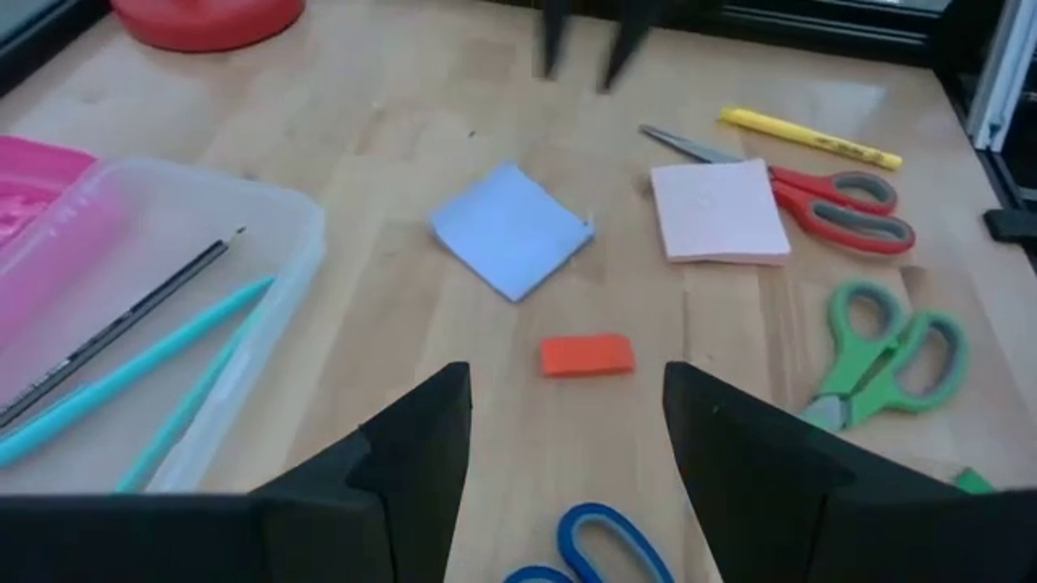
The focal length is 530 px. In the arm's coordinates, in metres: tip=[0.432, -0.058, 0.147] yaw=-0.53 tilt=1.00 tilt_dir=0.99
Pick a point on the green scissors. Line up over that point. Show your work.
Green scissors: at (862, 389)
Going straight down, the gripper lands at: (517, 547)
Error right in the image ~ 0.182 m
Error up in the image ~ 0.077 m
Image right, in the arm's axes = (cos(yaw), sin(yaw)) = (cos(-0.53), sin(-0.53)) = (0.863, -0.506)
Image up, in the arm's axes = (-sin(yaw), cos(yaw)) = (0.506, 0.863)
Move = error right * image right + error up * image up = 0.182 * (0.863, -0.506) + 0.077 * (0.506, 0.863) = (0.196, -0.026) m
New position = tip + move = (0.432, -0.058) + (0.196, -0.026) = (0.628, -0.084) m
Distance to move = sqrt(0.196**2 + (-0.026)**2) = 0.198 m
Lined up to begin with (within 0.02 m)? 0.198 >= 0.02, so no
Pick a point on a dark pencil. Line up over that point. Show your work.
Dark pencil: at (114, 331)
Going straight down, the gripper lands at: (517, 547)
Error right in the image ~ -0.207 m
Error up in the image ~ 0.094 m
Image right, in the arm's axes = (cos(yaw), sin(yaw)) = (cos(-0.53), sin(-0.53)) = (0.863, -0.506)
Image up, in the arm's axes = (-sin(yaw), cos(yaw)) = (0.506, 0.863)
Move = error right * image right + error up * image up = -0.207 * (0.863, -0.506) + 0.094 * (0.506, 0.863) = (-0.131, 0.186) m
New position = tip + move = (0.432, -0.058) + (-0.131, 0.186) = (0.301, 0.128) m
Distance to move = sqrt((-0.131)**2 + 0.186**2) = 0.228 m
Lined up to begin with (within 0.02 m)? 0.228 >= 0.02, so no
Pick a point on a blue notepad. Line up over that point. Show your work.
Blue notepad: at (506, 227)
Going straight down, the gripper lands at: (517, 547)
Error right in the image ~ -0.009 m
Error up in the image ~ 0.179 m
Image right, in the arm's axes = (cos(yaw), sin(yaw)) = (cos(-0.53), sin(-0.53)) = (0.863, -0.506)
Image up, in the arm's axes = (-sin(yaw), cos(yaw)) = (0.506, 0.863)
Move = error right * image right + error up * image up = -0.009 * (0.863, -0.506) + 0.179 * (0.506, 0.863) = (0.083, 0.159) m
New position = tip + move = (0.432, -0.058) + (0.083, 0.159) = (0.515, 0.101) m
Distance to move = sqrt(0.083**2 + 0.159**2) = 0.179 m
Lined up to begin with (within 0.02 m)? 0.179 >= 0.02, so no
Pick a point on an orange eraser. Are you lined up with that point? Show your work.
Orange eraser: at (600, 353)
Going straight down, the gripper lands at: (517, 547)
Error right in the image ~ 0.043 m
Error up in the image ~ 0.093 m
Image right, in the arm's axes = (cos(yaw), sin(yaw)) = (cos(-0.53), sin(-0.53)) = (0.863, -0.506)
Image up, in the arm's axes = (-sin(yaw), cos(yaw)) = (0.506, 0.863)
Move = error right * image right + error up * image up = 0.043 * (0.863, -0.506) + 0.093 * (0.506, 0.863) = (0.084, 0.059) m
New position = tip + move = (0.432, -0.058) + (0.084, 0.059) = (0.516, 0.001) m
Distance to move = sqrt(0.084**2 + 0.059**2) = 0.103 m
Lined up (within 0.02 m)? 0.103 >= 0.02, so no
